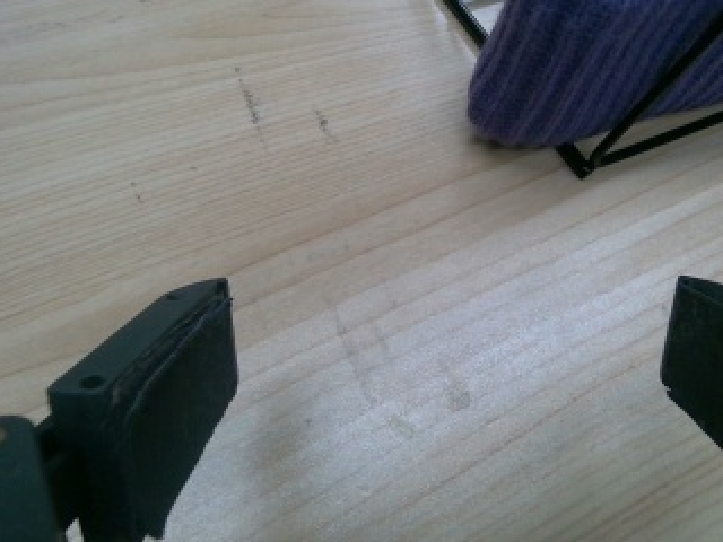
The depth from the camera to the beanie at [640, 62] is 13 centimeters.
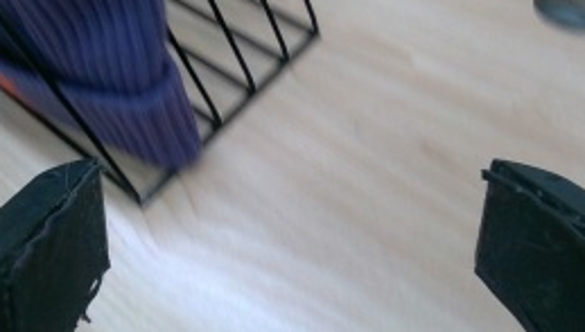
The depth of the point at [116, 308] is 23 centimeters.
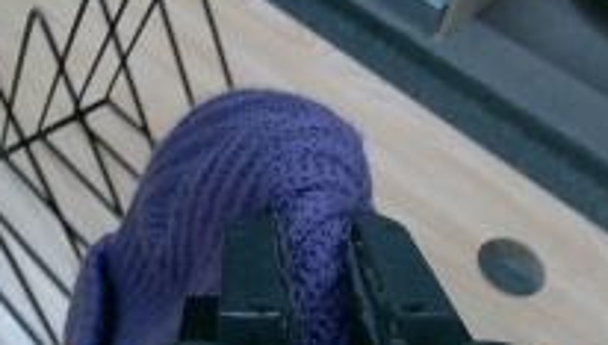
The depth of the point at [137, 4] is 59 centimeters.
